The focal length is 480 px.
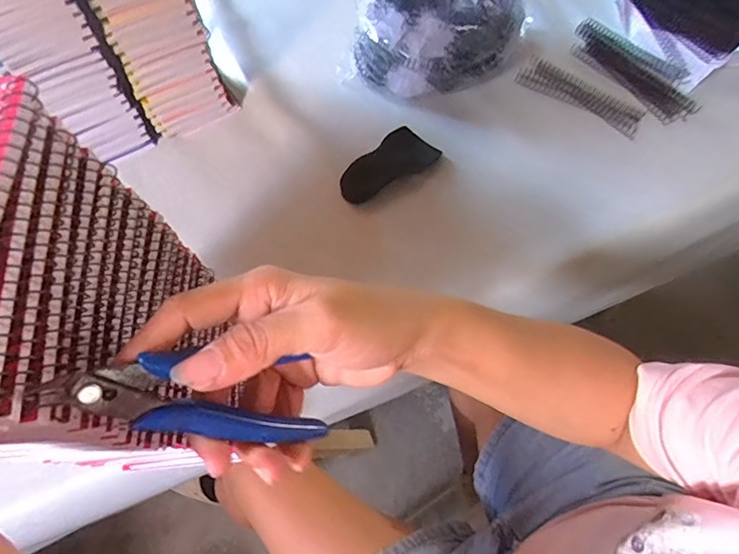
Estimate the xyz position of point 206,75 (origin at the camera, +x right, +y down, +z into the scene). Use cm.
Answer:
(-18.4, -22.7, 54.4)

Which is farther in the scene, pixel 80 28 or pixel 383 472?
pixel 383 472

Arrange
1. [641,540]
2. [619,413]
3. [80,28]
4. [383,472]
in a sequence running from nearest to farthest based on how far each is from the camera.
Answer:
[641,540] < [619,413] < [80,28] < [383,472]

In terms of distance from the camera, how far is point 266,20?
2.179 feet

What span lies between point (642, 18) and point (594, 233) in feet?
1.036

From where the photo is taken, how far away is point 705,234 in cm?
53.4

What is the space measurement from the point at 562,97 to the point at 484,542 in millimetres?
506

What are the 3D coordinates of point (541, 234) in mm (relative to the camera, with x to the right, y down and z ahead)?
(174, -44, 488)

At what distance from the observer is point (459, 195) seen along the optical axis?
0.520 m

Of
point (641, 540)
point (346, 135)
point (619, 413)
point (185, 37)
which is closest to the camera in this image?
point (641, 540)

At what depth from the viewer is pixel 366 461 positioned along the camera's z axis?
1.169 meters

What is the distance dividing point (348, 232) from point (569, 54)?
38.4cm

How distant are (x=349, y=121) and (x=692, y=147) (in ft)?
1.288

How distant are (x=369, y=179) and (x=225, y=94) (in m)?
0.211

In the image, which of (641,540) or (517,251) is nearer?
(641,540)

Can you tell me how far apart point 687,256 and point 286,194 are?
47.7cm

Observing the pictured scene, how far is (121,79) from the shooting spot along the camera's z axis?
0.499m

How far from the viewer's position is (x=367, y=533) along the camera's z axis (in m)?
0.491

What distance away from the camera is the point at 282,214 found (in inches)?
20.42

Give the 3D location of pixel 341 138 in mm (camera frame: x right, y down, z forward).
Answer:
(-34, -167, 579)

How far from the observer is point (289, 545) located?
479 millimetres

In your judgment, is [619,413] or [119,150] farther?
[119,150]

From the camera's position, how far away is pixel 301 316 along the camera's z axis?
0.196 metres
